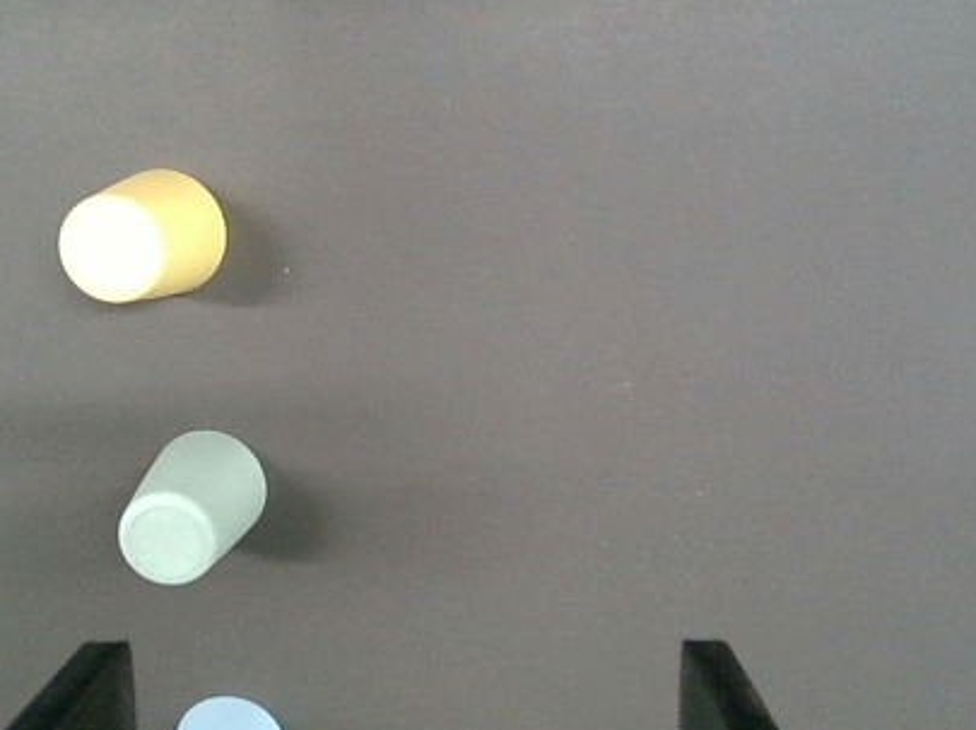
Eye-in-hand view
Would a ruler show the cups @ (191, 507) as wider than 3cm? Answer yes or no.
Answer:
Yes
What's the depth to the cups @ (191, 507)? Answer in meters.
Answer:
0.520
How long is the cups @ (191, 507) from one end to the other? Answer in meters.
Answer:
0.102
